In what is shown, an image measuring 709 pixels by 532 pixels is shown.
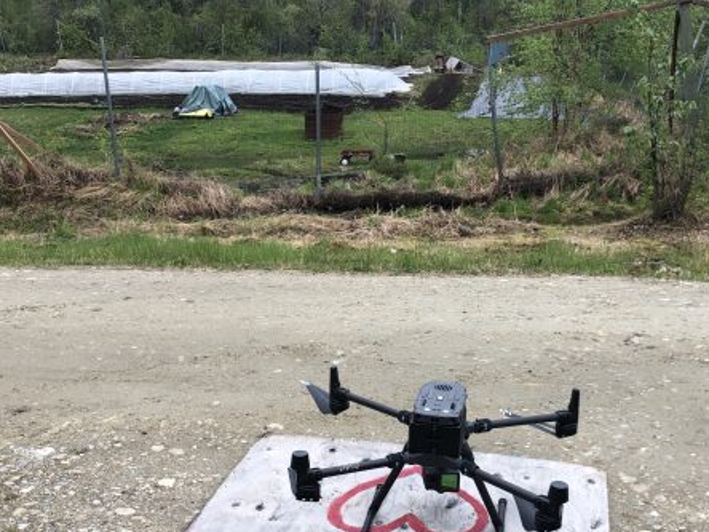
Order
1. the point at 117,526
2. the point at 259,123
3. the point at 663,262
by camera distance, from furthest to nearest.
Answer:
the point at 259,123
the point at 663,262
the point at 117,526

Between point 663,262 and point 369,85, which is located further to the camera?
point 369,85

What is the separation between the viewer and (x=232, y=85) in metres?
26.1

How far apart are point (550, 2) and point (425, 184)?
161 inches

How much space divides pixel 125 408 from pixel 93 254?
3628 millimetres

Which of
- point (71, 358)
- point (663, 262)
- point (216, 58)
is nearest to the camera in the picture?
point (71, 358)

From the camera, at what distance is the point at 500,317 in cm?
580

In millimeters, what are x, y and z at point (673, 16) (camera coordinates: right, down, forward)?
(3691, -2887, 9726)

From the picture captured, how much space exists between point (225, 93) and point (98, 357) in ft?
68.2

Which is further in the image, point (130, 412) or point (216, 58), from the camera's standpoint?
point (216, 58)

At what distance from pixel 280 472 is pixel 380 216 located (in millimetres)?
5747

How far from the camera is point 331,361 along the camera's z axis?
502 centimetres

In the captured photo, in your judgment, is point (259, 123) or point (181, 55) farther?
point (181, 55)

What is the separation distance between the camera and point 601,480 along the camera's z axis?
357 cm

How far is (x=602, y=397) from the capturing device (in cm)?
446

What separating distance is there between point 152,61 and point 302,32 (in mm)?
9196

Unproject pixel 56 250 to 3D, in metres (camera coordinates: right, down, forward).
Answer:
(-2.82, -0.15, 7.96)

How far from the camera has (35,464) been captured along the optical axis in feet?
12.6

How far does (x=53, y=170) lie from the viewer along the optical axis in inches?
399

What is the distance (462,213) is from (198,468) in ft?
20.5

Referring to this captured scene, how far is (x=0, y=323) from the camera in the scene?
582 centimetres

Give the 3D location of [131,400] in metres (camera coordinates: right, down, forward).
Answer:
(-1.19, 0.72, 4.51)

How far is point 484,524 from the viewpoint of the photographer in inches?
130
